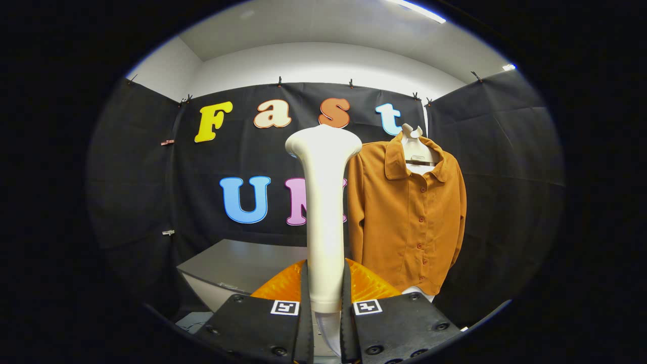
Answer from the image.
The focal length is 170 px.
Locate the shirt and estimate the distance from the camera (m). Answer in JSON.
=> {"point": [409, 217], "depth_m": 0.421}
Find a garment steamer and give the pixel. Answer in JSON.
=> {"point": [324, 212]}
